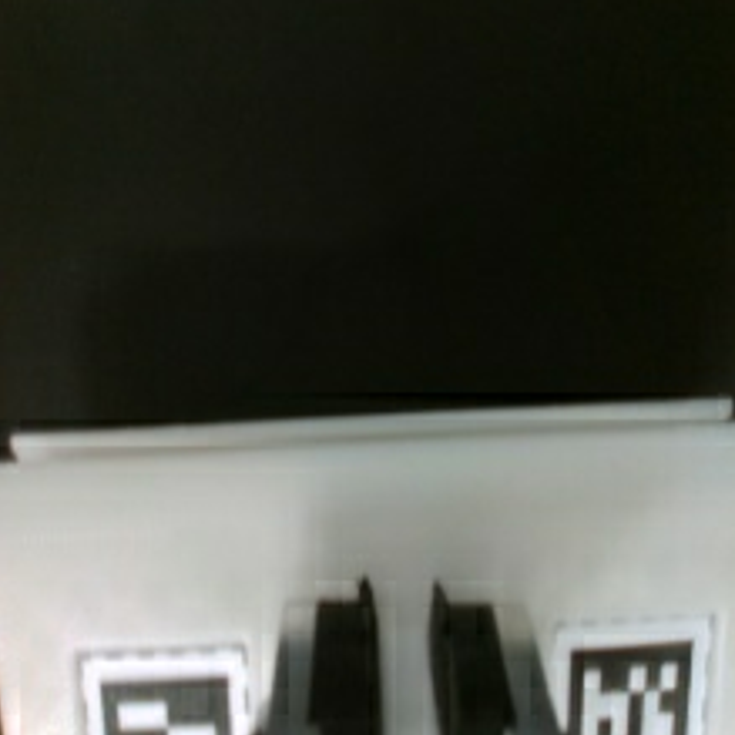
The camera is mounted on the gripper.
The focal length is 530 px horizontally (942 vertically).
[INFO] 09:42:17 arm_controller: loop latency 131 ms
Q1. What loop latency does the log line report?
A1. The log line reports a loop latency of 131 ms.

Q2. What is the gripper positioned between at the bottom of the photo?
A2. Two black and white square markers

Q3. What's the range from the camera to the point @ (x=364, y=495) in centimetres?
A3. 10.8 centimetres from the camera.

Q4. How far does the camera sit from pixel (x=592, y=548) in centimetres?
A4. Somewhere near 11.0 centimetres.

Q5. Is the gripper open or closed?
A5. It is open

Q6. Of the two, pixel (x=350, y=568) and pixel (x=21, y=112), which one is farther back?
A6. Looks like pixel (x=350, y=568).

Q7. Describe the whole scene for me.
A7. The upper part of the view is almost entirely black, and below it is a pale, whitish surface with a raised strip along its far edge. Two dark gripper fingers reach in from the bottom, with a black and white square marker on either side. The picture is rather blurry.

